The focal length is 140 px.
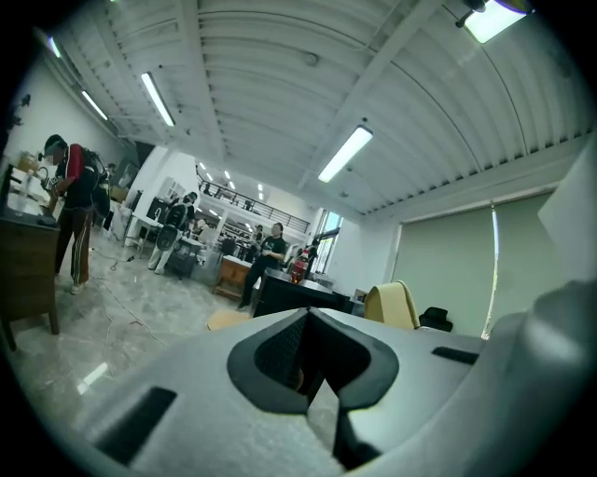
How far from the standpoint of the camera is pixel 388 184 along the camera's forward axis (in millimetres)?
2170

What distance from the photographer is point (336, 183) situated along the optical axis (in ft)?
8.84

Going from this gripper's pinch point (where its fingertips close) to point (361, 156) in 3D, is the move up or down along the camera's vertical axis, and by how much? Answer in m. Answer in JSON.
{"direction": "up", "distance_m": 1.282}

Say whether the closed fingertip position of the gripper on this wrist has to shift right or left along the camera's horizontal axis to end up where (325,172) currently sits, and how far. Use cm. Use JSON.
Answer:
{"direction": "right", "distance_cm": 34.3}

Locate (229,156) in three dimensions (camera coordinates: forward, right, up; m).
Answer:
(2.790, -1.689, 1.898)

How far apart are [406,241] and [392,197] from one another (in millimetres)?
918

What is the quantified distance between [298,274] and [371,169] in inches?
85.95

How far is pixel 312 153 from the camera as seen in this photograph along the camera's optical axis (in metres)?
2.12

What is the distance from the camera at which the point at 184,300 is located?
1.65 m

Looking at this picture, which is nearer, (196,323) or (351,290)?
(196,323)

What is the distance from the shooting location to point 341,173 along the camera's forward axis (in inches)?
93.64

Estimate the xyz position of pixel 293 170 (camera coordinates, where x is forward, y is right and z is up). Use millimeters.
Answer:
(2747, -178, 1425)

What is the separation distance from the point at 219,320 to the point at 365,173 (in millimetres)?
2765

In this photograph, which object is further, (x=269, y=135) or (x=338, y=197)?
(x=338, y=197)

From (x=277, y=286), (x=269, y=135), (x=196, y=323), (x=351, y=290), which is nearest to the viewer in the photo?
(x=277, y=286)

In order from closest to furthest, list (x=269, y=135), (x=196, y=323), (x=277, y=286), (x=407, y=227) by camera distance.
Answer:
(x=277, y=286), (x=196, y=323), (x=269, y=135), (x=407, y=227)

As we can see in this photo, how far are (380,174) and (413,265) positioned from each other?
169.1 centimetres

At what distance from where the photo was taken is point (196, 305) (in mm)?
1707

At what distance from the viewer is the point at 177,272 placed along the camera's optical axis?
2341 millimetres

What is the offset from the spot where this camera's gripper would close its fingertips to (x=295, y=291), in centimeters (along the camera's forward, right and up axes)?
(45.8, -3.6, -16.6)

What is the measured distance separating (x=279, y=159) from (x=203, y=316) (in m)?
2.93

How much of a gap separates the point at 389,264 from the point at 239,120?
11.802 feet

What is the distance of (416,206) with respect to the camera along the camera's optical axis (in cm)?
207.6

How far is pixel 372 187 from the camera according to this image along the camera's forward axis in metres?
2.42

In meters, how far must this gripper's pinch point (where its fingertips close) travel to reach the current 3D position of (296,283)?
0.50

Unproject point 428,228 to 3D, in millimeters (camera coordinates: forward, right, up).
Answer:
(2013, 2251, 177)

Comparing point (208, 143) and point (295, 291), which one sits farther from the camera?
point (208, 143)
